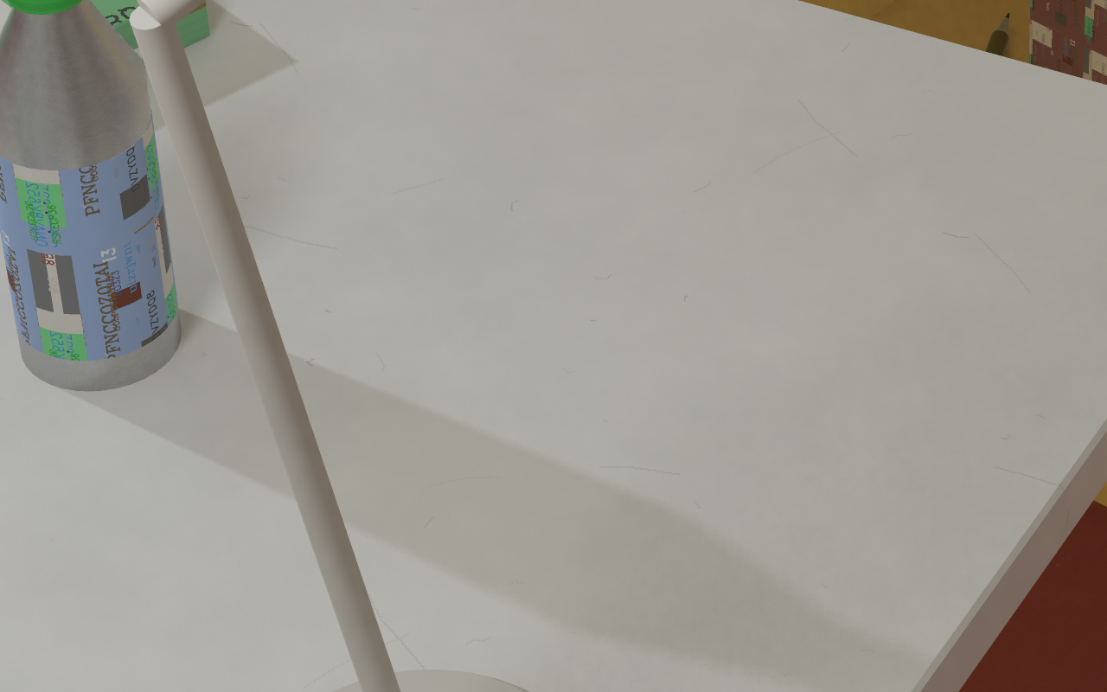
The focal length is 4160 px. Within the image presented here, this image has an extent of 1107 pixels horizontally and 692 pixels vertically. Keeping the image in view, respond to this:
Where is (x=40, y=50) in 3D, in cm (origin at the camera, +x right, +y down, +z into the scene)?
(-18.4, -10.6, 149.2)

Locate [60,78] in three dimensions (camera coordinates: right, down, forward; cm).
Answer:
(-17.7, -9.6, 149.4)

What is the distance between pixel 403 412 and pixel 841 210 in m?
0.204

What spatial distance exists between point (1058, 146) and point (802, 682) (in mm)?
326

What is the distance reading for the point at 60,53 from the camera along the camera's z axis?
4.895 ft

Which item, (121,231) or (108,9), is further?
(108,9)

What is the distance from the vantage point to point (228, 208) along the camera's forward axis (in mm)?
1190

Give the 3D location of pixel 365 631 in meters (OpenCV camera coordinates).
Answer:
(-0.059, 0.090, 1.315)

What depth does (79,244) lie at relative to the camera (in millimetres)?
1529

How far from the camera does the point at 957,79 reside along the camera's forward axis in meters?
1.703

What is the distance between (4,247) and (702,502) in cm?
27.9

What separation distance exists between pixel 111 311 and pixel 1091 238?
0.380 meters

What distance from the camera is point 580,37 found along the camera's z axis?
1740mm

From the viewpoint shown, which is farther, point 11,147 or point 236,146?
point 236,146

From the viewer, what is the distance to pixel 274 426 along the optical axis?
49.24 inches

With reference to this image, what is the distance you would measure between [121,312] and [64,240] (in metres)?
0.041

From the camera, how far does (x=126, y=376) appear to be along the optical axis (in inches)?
61.89

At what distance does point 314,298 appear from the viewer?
1610 millimetres

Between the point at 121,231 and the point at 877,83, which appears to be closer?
the point at 121,231

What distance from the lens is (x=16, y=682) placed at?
144.9cm

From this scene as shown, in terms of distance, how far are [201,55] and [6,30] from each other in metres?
0.248
